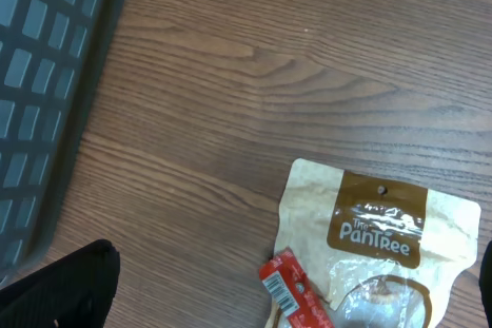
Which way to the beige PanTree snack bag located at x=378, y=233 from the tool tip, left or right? right
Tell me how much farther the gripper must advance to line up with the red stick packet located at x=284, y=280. 12.4 cm
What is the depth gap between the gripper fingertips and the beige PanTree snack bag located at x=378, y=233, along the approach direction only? 13.7 cm
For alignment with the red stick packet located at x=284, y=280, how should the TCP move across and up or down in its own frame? 0.7 cm left, then 14.8 cm down
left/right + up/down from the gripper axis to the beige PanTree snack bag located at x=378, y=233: 6.7 cm right, then 11.2 cm down
